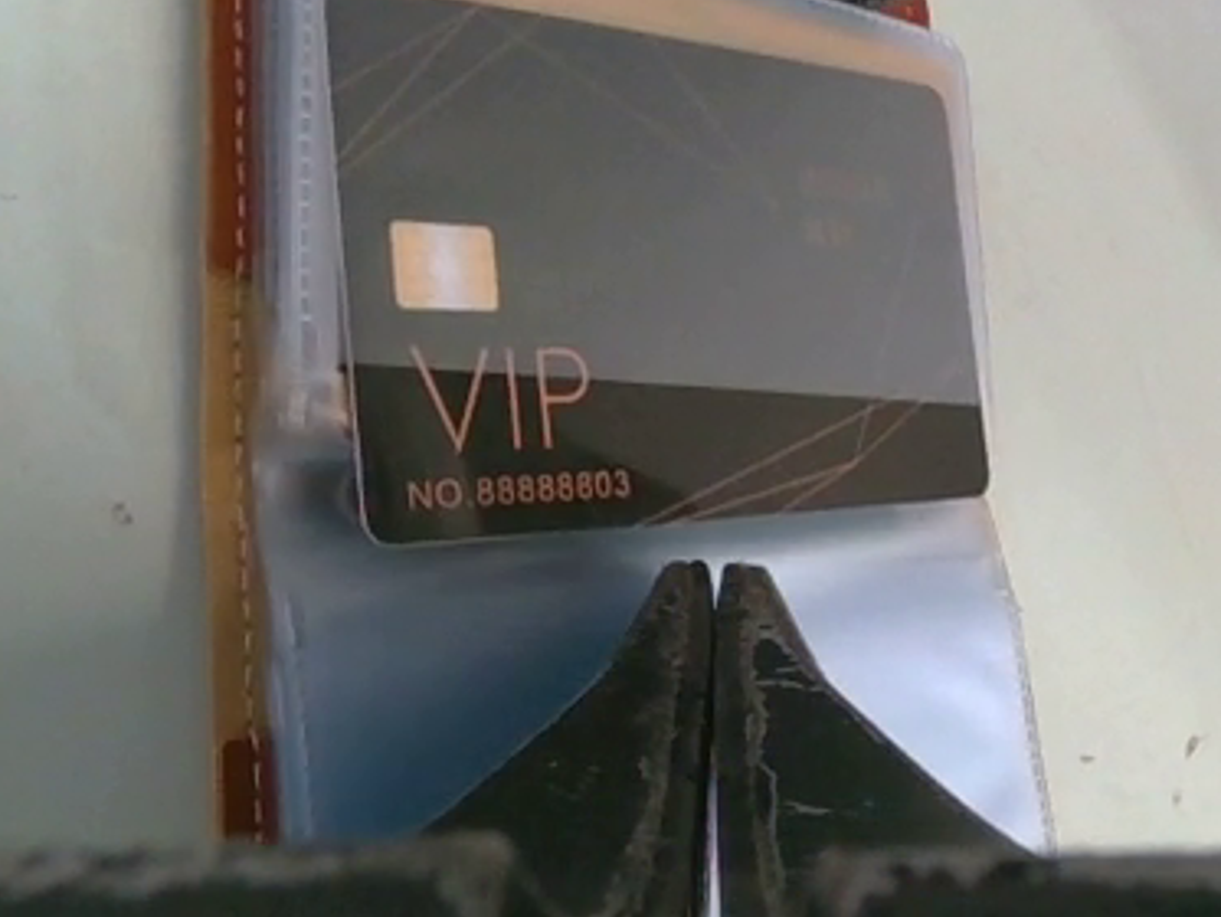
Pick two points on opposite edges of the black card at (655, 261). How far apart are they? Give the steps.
Actual size: about 5.3 cm
Edge pixels: (638, 35), (675, 518)
Size in the image = sqrt((675 - 638)^2 + (518 - 35)^2) = 484 px
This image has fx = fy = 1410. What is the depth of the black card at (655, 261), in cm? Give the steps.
Distance = focal length * actual size / size in the image = 1410 * 5.3 / 484 = 15.4 cm
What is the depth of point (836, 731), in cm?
9.8
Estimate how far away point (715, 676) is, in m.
0.11
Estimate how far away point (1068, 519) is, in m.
0.21
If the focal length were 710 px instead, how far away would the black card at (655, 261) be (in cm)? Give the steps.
Distance = focal length * actual size / size in the image = 710 * 5.3 / 484 = 7.8 cm
